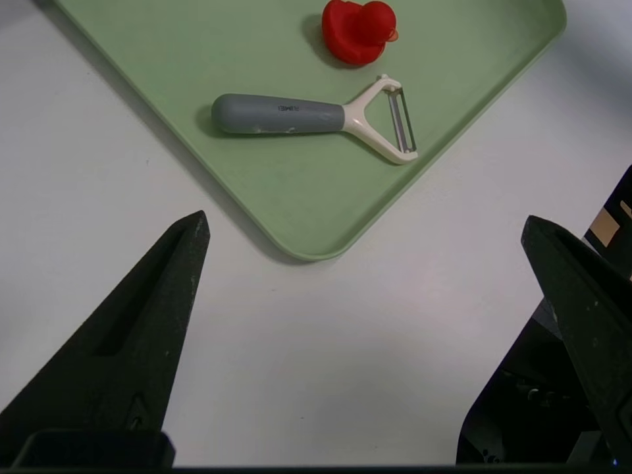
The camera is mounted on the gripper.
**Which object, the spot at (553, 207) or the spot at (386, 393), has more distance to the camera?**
I think the spot at (553, 207).

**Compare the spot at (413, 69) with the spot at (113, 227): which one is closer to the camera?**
The spot at (113, 227) is in front.

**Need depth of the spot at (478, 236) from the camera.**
Close to 31.8 cm.

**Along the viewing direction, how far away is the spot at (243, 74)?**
Its depth is about 28.3 cm.

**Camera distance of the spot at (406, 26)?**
It's about 33.8 cm away.

